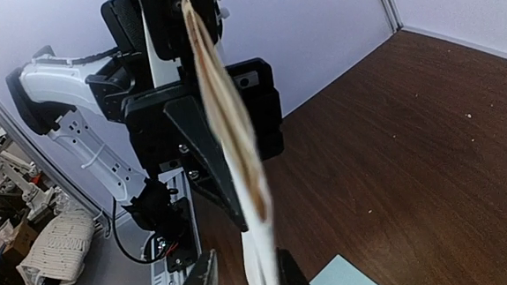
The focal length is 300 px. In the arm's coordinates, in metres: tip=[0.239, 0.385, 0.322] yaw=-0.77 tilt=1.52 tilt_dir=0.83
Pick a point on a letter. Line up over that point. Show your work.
Letter: pixel (227, 115)
Going straight down, the gripper lands: below the image
Error right in the image ≈ 0.004 m
Error up in the image ≈ 0.069 m
Image right, in the arm's axes = (cos(yaw), sin(yaw)) = (cos(-0.77), sin(-0.77)) = (0.718, -0.696)
Image up, in the arm's axes = (-sin(yaw), cos(yaw)) = (0.696, 0.718)
Move = error right × image right + error up × image up = 0.004 × (0.718, -0.696) + 0.069 × (0.696, 0.718) = (0.051, 0.047) m
Target = tip + move = (0.239, 0.385) + (0.051, 0.047) = (0.290, 0.432) m
Length of the move = √(0.051² + 0.047²) = 0.069 m
Lined up before the move (within 0.02 m)? 0.069 ≥ 0.02, so no
